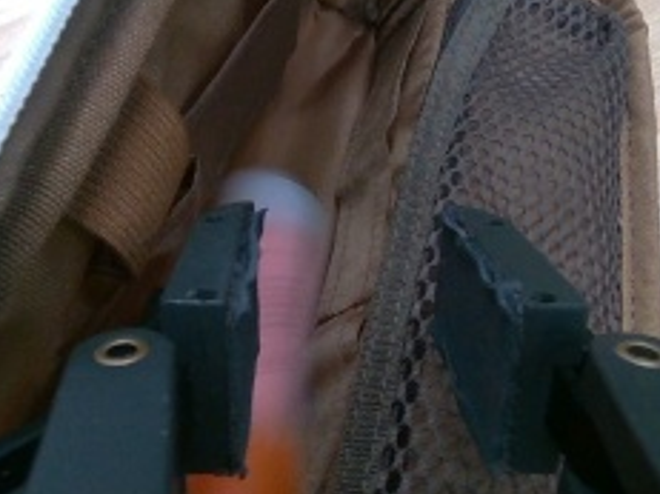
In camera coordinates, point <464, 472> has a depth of 103 millimeters.
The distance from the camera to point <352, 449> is 107 millimeters.
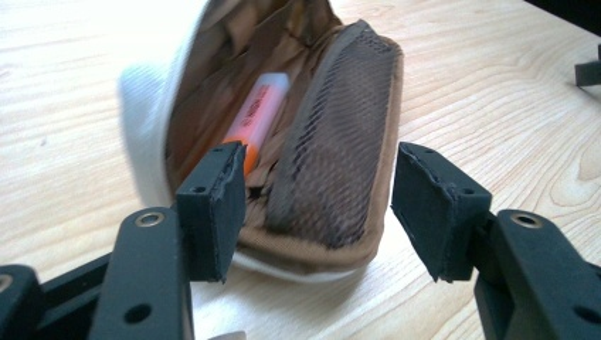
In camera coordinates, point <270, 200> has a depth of 137 millimeters.
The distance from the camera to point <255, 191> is 151 millimeters.
